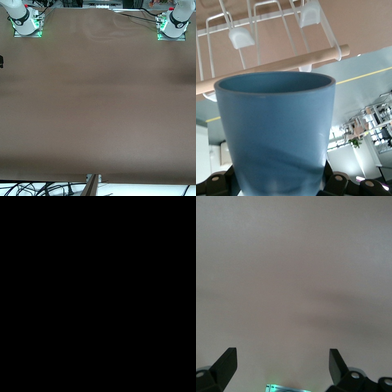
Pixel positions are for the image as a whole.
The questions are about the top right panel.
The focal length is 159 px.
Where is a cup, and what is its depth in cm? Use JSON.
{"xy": [276, 135], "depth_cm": 9.2}
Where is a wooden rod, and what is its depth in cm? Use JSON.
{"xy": [254, 68], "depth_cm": 18.1}
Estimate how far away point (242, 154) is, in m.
0.101
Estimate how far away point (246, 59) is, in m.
0.408
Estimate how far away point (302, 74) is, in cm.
14.1
